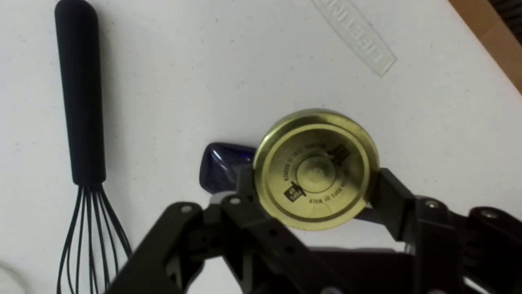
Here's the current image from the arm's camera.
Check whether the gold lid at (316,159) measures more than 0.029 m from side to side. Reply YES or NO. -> YES
